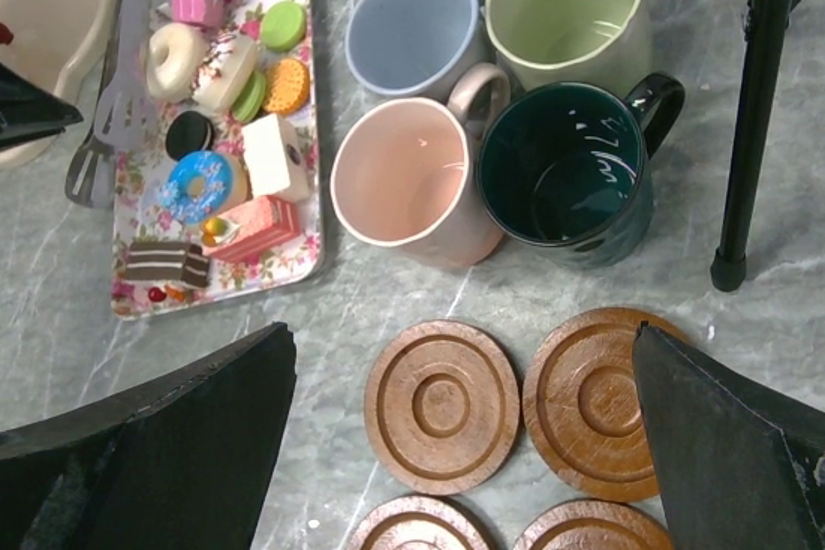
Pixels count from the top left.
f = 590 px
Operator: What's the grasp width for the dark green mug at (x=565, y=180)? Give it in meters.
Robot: Around 0.088 meters
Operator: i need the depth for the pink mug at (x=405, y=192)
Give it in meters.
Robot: Around 0.388 meters
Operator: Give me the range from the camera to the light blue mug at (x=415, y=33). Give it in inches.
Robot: Around 14.5 inches
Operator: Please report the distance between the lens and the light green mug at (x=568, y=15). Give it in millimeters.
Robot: Around 362 millimeters
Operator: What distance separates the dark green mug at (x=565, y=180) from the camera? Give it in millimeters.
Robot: Around 367 millimeters
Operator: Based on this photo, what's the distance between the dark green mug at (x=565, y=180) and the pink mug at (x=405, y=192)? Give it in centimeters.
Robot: Around 10.5 centimeters
